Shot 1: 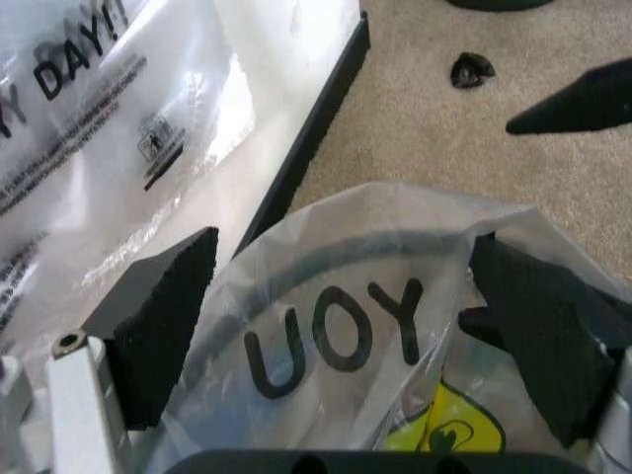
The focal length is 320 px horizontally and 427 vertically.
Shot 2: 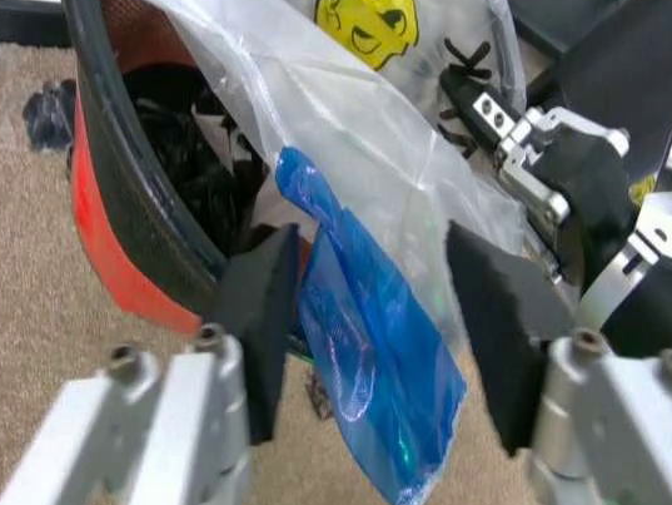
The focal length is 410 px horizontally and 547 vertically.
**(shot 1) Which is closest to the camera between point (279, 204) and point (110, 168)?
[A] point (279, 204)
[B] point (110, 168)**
[B] point (110, 168)

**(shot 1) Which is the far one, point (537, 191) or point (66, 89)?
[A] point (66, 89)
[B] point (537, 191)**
[B] point (537, 191)

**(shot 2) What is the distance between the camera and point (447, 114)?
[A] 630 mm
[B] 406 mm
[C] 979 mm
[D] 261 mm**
[D] 261 mm

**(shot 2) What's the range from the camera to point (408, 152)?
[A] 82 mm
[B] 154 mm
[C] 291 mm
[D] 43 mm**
[B] 154 mm

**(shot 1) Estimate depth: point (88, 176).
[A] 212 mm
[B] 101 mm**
[A] 212 mm

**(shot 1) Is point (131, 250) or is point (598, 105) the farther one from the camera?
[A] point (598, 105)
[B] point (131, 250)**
[B] point (131, 250)

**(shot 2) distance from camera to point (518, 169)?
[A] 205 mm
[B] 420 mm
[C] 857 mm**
[A] 205 mm

